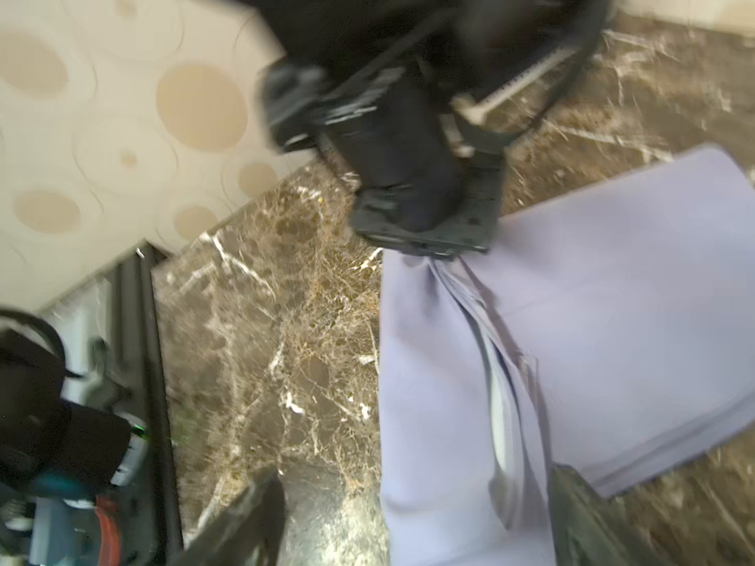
Lining my fingers up with the lavender cloth at (649, 310) takes a sideways move of 171 millimeters to the right.
The gripper's remaining advance to be level with the lavender cloth at (649, 310) is 160 millimeters.
